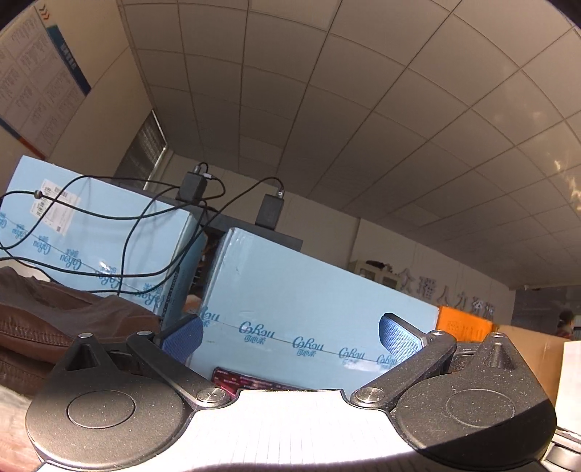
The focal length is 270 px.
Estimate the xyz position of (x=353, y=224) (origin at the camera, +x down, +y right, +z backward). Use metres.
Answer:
(-0.428, 1.023, -4.378)

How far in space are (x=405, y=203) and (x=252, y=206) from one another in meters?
2.263

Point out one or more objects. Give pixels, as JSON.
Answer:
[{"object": "brown garment", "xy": [55, 320]}]

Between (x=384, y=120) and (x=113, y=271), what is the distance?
7.826ft

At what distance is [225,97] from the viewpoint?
2.412 m

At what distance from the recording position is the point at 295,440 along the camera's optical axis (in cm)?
4.6

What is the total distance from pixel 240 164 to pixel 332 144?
5.420 feet

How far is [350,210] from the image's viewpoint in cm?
424.0

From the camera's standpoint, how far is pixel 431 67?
137.7 centimetres

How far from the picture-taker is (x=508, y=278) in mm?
4263

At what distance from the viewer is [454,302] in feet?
14.307

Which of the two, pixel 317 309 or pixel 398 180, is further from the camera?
pixel 398 180

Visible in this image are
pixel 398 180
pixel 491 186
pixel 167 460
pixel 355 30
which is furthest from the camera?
pixel 398 180

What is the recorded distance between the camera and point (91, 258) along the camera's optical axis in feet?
1.136

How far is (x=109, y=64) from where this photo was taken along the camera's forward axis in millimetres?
1636

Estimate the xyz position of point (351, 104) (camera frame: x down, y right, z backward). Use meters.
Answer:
(-1.260, 0.519, -2.065)

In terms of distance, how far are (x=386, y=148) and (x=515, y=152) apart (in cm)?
132.4

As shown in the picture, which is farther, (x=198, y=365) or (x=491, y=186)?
(x=491, y=186)
